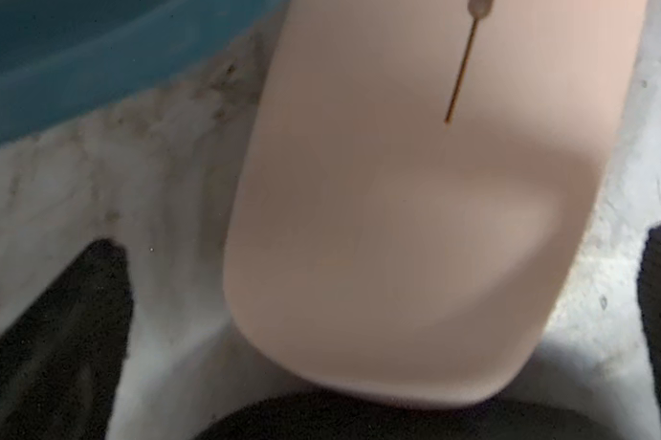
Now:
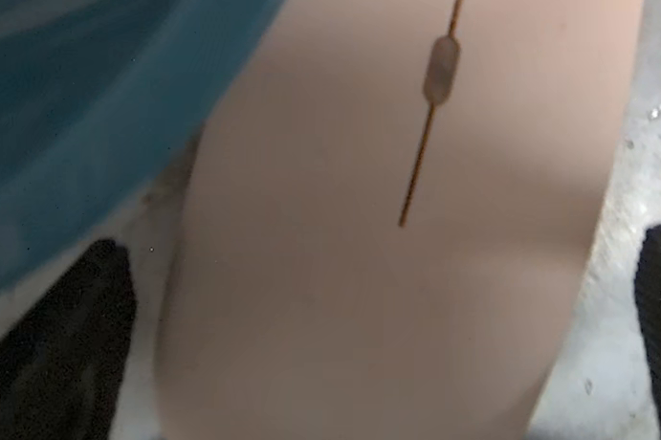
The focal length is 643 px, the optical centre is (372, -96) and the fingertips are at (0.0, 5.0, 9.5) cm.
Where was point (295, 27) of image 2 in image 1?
out of view
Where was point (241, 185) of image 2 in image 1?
[308, 80]
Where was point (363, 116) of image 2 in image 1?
[415, 24]
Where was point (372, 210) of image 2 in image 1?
[420, 108]
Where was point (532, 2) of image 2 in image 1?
out of view
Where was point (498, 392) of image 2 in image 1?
[518, 295]
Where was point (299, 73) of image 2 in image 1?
out of view
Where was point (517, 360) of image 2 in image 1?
[538, 266]
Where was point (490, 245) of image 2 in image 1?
[521, 147]
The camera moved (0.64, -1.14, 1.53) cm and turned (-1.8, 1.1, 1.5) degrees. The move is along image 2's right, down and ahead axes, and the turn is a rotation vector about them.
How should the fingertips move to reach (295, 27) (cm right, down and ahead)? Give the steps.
Same point in image 1: out of view, so can't triangulate
Depth ~ 8.7 cm
Right of the camera ~ -1.0 cm
Down from the camera ~ 1.5 cm
Offset = (right, down, depth) - fingertips = (-1.0, 1.5, 8.7) - (0.0, 5.0, 9.5) = (-1.0, -3.5, -0.8) cm
Would closing now pinch that exact spot? no
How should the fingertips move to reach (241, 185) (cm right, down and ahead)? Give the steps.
Same point in image 1: (308, 80)
Lens distortion: small
Without the rotation = (308, 80) rotated by (1.8, -1.1, -1.5) degrees = (300, 61)
Disparity in y = 61 - 185 = -124 px
Pixels from centre = 61 - (-96) = 157 px
Depth = (focal length * move down - pixels from centre * move ahead) / disparity = (643 * (-1.14) - 157 * 1.53) / (-124) = (-733.02 - 240.21) / (-124) = -973.23 / (-124) = 7.8 cm
Right of the camera ~ -1.6 cm
Down from the camera ~ 3.2 cm
Offset = (right, down, depth) - fingertips = (-1.6, 3.2, 7.8) - (0.0, 5.0, 9.5) = (-1.6, -1.8, -1.7) cm
Would closing now pinch that exact spot? no
